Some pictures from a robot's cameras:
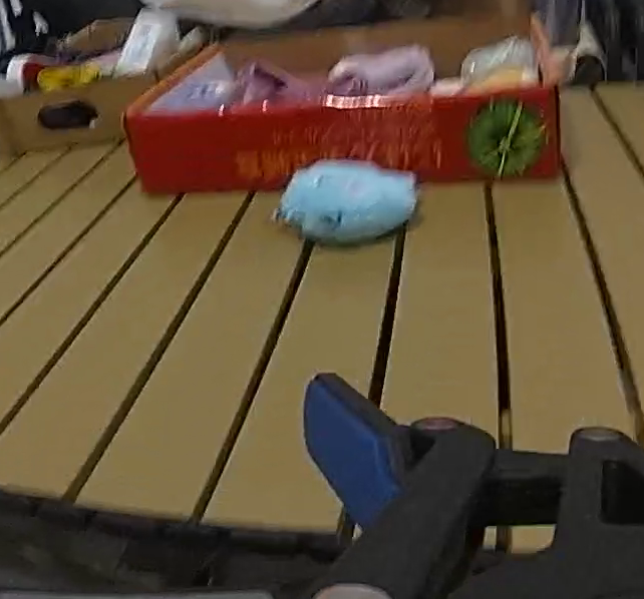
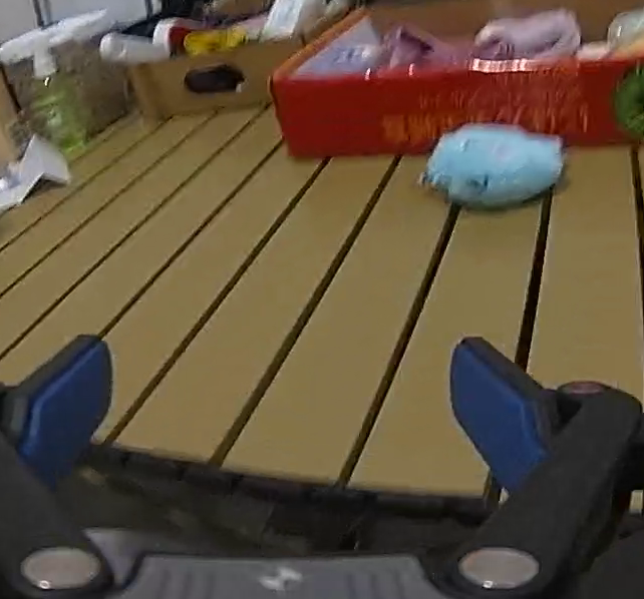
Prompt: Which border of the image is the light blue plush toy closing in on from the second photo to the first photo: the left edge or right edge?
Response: left edge

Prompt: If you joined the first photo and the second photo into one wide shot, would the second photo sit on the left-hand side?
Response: yes

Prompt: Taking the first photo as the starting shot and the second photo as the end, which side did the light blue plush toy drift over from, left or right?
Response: left

